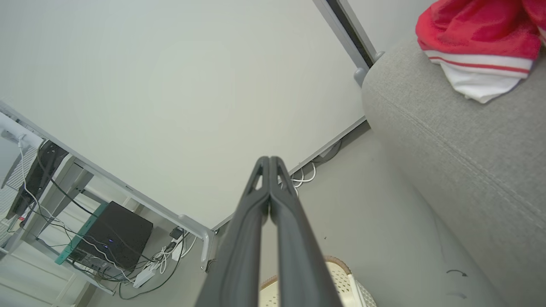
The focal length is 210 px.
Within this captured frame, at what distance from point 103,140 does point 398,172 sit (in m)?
1.015

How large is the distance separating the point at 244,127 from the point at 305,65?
0.296m

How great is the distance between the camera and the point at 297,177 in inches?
37.69

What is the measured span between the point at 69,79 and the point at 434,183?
0.972 metres

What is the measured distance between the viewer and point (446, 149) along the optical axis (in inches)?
8.74

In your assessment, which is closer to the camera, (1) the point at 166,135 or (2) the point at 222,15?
(2) the point at 222,15

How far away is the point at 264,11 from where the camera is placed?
0.585m

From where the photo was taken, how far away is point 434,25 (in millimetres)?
239

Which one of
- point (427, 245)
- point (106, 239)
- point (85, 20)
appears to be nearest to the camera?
point (427, 245)

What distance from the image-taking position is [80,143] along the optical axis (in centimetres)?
75.8

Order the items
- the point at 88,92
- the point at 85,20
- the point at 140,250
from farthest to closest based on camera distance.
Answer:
1. the point at 140,250
2. the point at 88,92
3. the point at 85,20

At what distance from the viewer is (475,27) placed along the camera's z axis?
19.1cm

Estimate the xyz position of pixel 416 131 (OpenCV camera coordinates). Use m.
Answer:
(0.190, -0.028, 0.270)

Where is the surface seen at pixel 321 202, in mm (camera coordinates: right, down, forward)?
(182, 182, 760)

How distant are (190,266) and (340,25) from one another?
1278 mm

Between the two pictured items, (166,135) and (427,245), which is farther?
(166,135)

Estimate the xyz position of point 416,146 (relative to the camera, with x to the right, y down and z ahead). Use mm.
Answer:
(193, -7, 273)

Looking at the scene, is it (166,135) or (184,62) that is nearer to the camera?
(184,62)

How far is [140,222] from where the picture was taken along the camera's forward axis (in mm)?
2084

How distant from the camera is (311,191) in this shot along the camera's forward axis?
0.834m

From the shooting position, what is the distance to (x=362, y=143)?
0.807 m

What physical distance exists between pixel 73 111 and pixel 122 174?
28.5 cm

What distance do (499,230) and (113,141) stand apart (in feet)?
3.242
